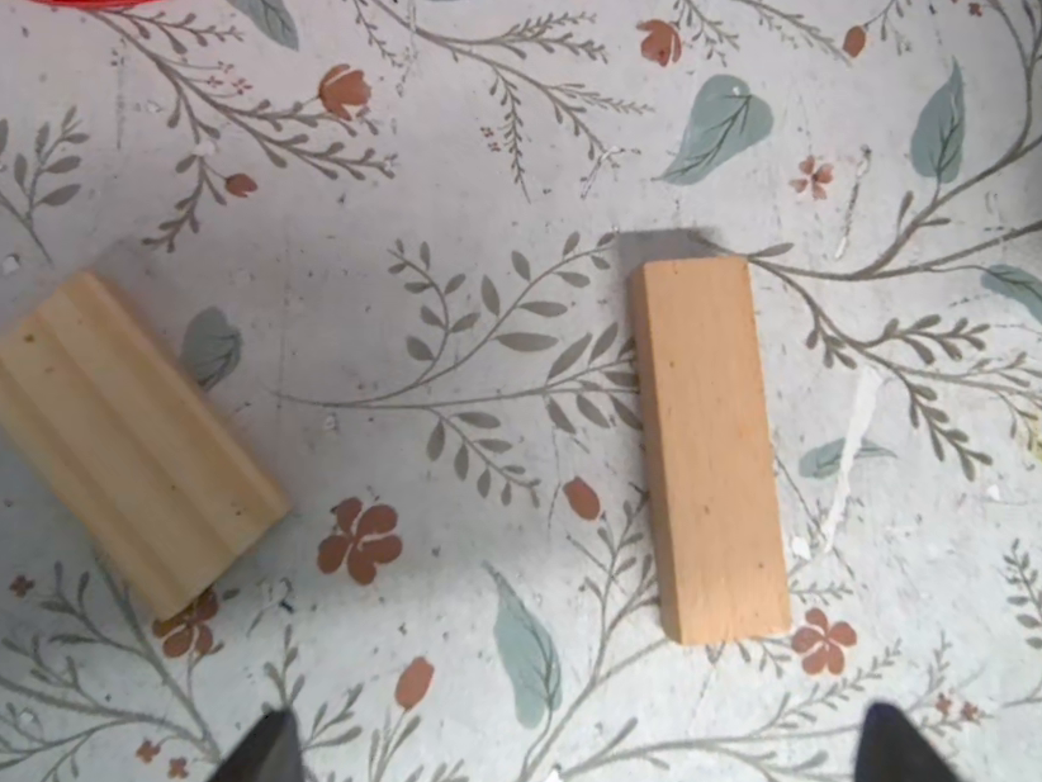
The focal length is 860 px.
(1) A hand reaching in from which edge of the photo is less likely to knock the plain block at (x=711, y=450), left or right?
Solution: left
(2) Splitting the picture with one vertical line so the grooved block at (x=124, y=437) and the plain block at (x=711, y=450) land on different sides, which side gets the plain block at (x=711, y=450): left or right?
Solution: right
